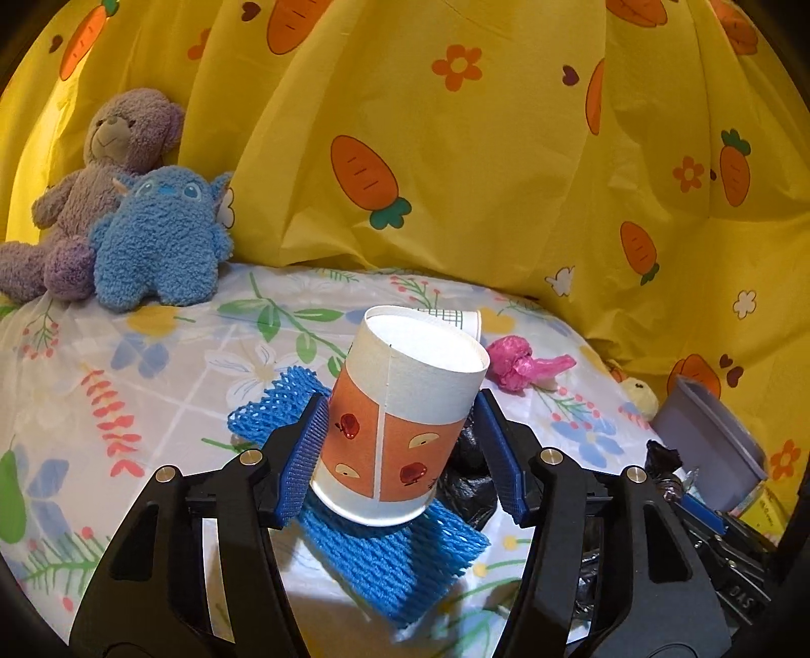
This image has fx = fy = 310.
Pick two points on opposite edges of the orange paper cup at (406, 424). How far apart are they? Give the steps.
Real size ≈ 5.0 cm
Opposite edges: (333, 393), (454, 444)
Size in the image = √((454 − 333)² + (444 − 393)²) = 131 px
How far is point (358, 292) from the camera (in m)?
0.406
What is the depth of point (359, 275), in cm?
44.2
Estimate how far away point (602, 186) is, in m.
0.439
